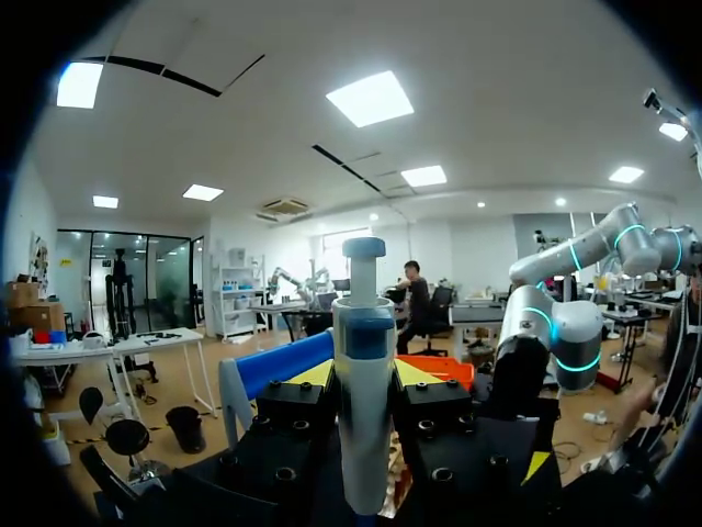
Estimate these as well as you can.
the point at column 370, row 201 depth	4.34 metres
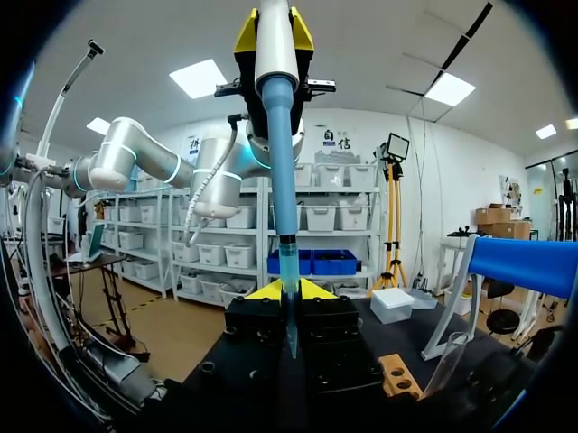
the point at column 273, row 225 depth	1.91 metres
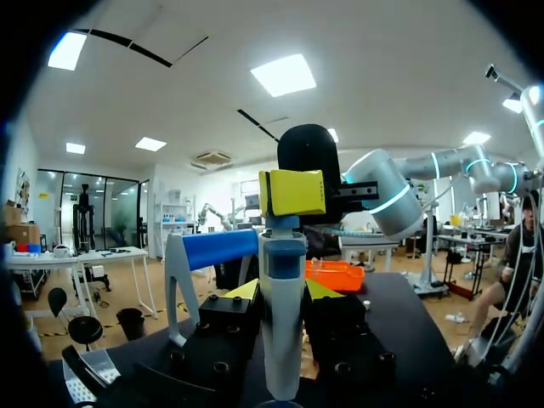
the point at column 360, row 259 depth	3.60 metres
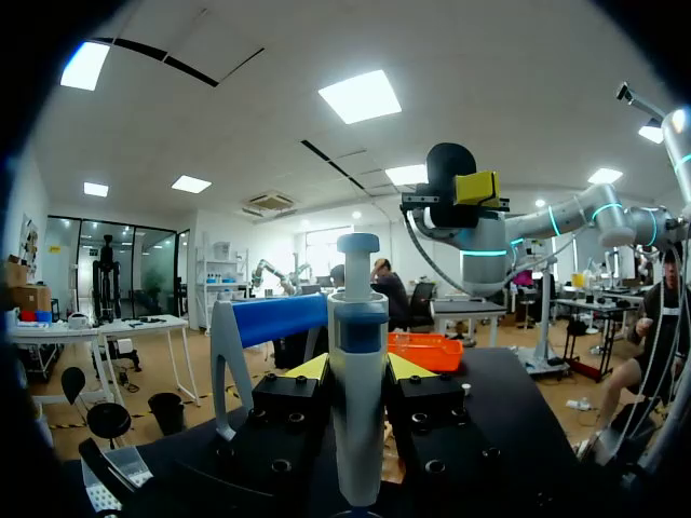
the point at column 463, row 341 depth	2.36 metres
